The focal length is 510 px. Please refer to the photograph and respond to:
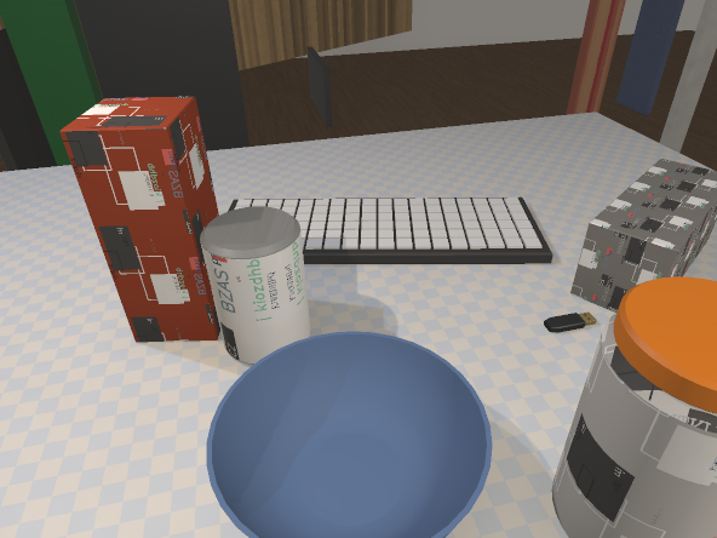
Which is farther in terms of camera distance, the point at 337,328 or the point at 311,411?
the point at 337,328

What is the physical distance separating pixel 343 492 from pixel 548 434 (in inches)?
5.82

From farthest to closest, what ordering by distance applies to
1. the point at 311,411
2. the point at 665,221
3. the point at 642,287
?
the point at 665,221
the point at 311,411
the point at 642,287

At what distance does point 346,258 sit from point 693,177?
1.171ft

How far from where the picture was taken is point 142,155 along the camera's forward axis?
0.35 m

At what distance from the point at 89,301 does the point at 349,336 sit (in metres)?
0.28

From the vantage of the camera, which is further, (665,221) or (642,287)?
(665,221)

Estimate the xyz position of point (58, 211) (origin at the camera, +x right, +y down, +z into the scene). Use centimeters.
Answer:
(-38.0, -7.3, 65.0)

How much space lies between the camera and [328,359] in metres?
0.36

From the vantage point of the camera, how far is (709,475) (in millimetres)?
211

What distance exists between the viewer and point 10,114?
2095mm

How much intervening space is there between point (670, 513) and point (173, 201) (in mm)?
344

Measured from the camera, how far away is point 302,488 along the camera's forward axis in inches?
12.56

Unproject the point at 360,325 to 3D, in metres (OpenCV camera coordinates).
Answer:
(0.001, 0.050, 0.454)

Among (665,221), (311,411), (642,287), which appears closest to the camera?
(642,287)

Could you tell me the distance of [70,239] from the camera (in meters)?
0.59

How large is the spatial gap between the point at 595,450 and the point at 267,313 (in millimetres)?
234

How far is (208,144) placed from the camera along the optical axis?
1.70m

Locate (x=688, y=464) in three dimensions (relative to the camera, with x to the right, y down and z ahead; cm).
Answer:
(13.8, 8.2, 21.2)

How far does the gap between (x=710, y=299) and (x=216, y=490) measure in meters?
0.26

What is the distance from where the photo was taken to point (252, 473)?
0.31 metres

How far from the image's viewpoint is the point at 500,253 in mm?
522

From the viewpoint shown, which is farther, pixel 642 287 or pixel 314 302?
pixel 314 302
